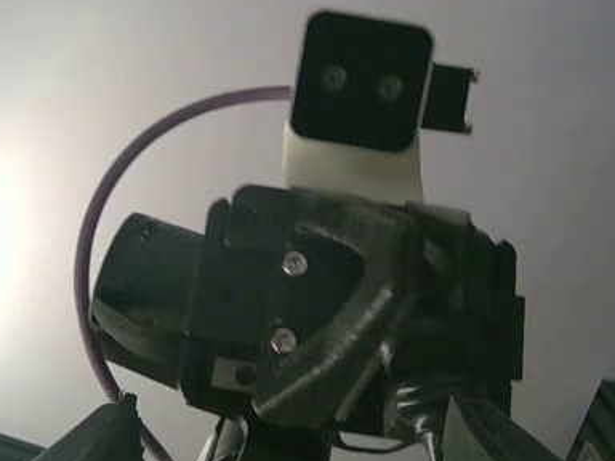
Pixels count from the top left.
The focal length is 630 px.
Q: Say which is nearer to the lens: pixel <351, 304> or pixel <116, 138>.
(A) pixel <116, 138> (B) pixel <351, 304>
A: B
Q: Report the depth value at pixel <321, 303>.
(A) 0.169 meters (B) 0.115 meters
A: A
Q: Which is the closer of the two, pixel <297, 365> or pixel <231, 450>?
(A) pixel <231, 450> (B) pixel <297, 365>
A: B
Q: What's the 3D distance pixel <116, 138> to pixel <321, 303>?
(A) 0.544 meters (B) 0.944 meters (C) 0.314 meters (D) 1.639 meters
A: A
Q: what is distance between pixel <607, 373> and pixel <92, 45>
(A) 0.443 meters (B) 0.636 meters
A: B
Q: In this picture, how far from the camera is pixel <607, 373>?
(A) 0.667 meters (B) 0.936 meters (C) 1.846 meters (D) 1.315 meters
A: A
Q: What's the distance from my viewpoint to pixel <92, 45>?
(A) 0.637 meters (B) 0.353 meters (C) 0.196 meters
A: A
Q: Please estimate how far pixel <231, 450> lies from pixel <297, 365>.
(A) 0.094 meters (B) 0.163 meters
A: B
